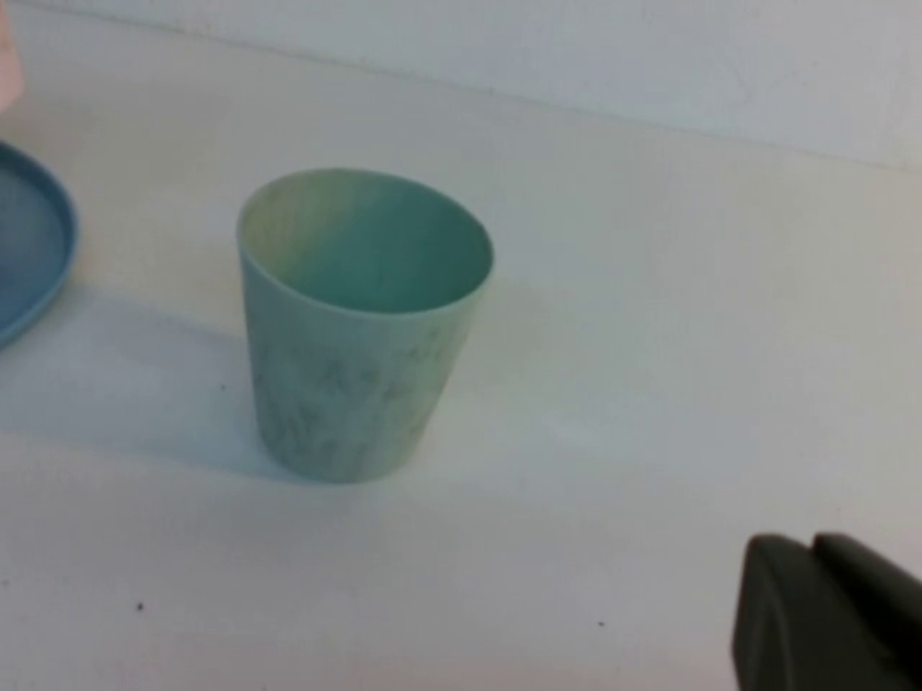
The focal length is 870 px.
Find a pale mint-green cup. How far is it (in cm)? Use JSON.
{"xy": [366, 267], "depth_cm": 29.6}
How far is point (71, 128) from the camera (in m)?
0.411
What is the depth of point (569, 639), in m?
0.268
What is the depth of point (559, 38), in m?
0.511
